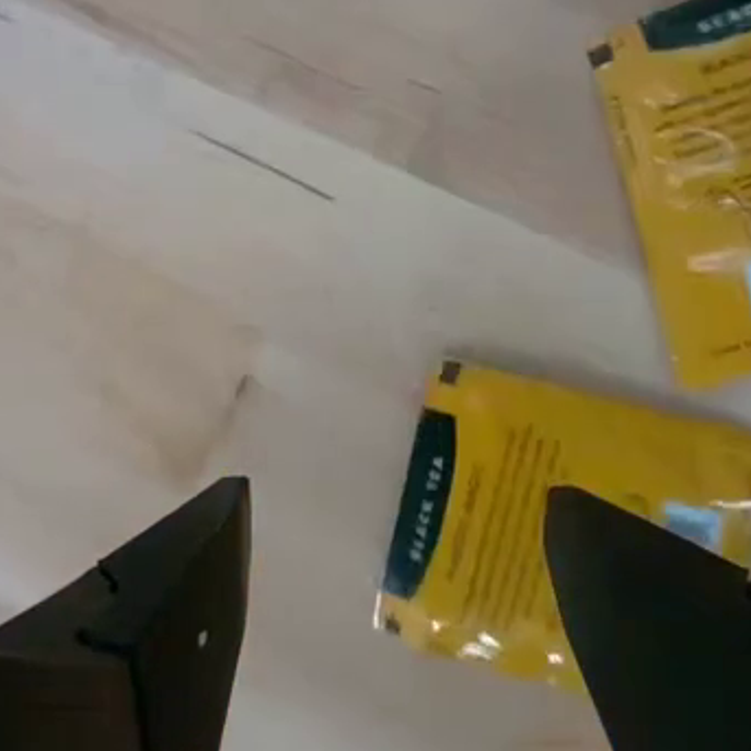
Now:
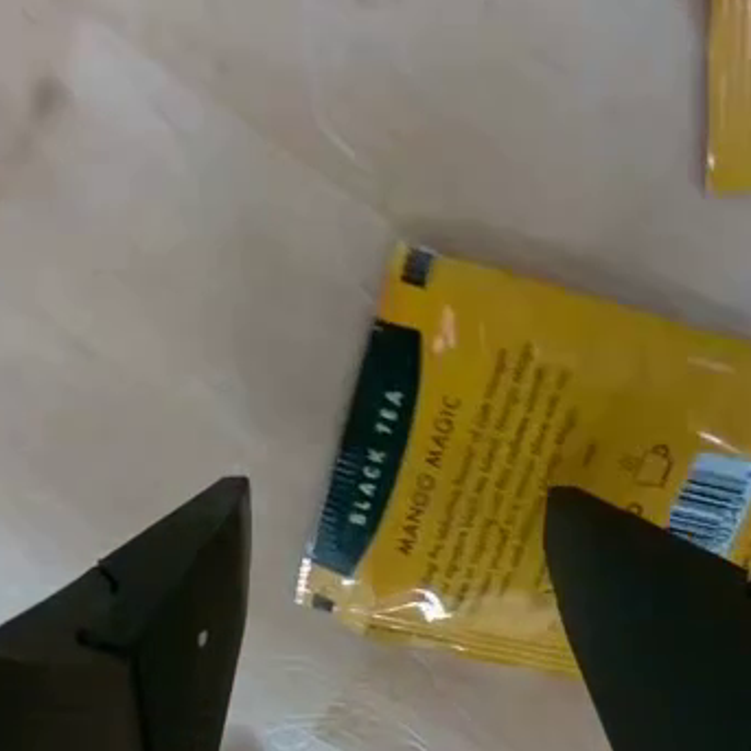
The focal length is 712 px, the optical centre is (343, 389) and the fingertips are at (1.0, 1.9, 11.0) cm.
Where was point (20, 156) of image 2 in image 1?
[228, 421]
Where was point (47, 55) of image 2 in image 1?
[242, 363]
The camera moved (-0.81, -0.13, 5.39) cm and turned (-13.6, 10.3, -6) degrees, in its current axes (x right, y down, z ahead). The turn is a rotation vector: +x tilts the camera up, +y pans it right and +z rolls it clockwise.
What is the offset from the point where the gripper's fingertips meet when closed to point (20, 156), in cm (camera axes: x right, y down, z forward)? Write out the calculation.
Same point in image 1: (228, 421)
Lens distortion: small
Corrected for the turn = (228, 421) rotated by (13.6, -10.3, 6) degrees = (93, 227)
Disparity in x = 93 - 20 = 73 px
Pixels from centre = 93 - 343 = -250 px
Depth = (focal length * move right - pixels from centre * move ahead) / disparity = (712 * (-0.81) - (-250) * 5.39) / 73 = (-576.72 - (-1347.5)) / 73 = 770.78 / 73 = 10.6 cm
Right of the camera = (x - centre x) * depth / focal length = (20 - 343) * 10.6 / 712 = -4.8 cm
Down from the camera = (y - centre y) * depth / focal length = (156 - 389) * 10.6 / 712 = -3.5 cm
From the fingertips = (right, down, depth) - fingertips = (-4.8, -3.5, 10.6) - (1.0, 1.9, 11.0) = (-5.8, -5.4, -0.4) cm
Between the fingers? no
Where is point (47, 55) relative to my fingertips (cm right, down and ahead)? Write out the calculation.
Same point in image 1: (242, 363)
Lens distortion: small
Corrected for the turn = (242, 363) rotated by (13.6, -10.3, 6) degrees = (112, 165)
Disparity in y = 165 - 55 = 110 px
Pixels from centre = 165 - 389 = -224 px
Depth = (focal length * move down - pixels from centre * move ahead) / disparity = (712 * (-0.13) - (-224) * 5.39) / 110 = (-92.56 - (-1207.36)) / 110 = 1114.8 / 110 = 10.1 cm
Right of the camera = (x - centre x) * depth / focal length = (47 - 343) * 10.1 / 712 = -4.2 cm
Down from the camera = (y - centre y) * depth / focal length = (55 - 389) * 10.1 / 712 = -4.7 cm
From the fingertips = (right, down, depth) - fingertips = (-4.2, -4.7, 10.1) - (1.0, 1.9, 11.0) = (-5.2, -6.6, -0.9) cm
Between the fingers? no
